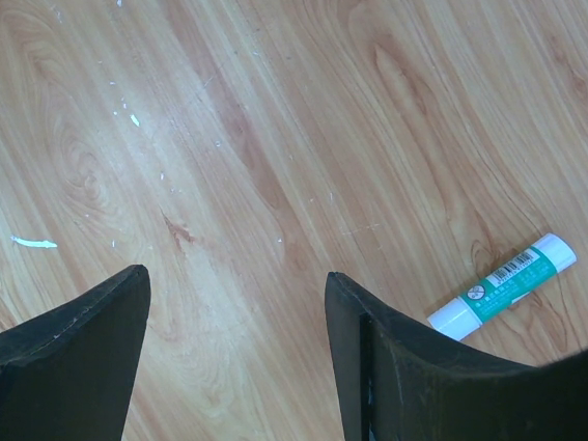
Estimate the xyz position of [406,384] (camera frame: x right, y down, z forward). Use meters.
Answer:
(0.017, 0.026, 0.071)

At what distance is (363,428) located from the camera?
3.86 inches

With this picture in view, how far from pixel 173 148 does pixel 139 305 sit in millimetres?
153

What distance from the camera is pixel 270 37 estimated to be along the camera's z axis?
258 millimetres

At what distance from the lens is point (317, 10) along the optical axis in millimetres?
256

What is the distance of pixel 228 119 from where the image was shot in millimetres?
264

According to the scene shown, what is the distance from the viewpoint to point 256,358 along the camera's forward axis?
0.28 m

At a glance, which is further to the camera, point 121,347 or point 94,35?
point 94,35

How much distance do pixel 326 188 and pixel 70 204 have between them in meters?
0.16

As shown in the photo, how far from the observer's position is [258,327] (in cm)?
27.7

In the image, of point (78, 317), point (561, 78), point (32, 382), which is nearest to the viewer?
point (32, 382)

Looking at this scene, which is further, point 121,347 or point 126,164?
point 126,164

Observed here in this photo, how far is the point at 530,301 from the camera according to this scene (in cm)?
26.9

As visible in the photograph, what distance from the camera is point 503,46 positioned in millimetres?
255

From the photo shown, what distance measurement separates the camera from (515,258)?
25.7cm

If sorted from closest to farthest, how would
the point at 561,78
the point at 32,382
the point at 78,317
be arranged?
the point at 32,382 → the point at 78,317 → the point at 561,78

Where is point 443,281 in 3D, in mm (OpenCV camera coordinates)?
(87, 36, 270)

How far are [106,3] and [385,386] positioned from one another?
0.27 m

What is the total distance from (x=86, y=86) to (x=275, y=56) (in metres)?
0.12

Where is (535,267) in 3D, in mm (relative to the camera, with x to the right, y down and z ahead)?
(128, 25, 248)

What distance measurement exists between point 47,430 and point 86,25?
259 mm

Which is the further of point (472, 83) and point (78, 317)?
point (472, 83)

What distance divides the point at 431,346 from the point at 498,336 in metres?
0.22
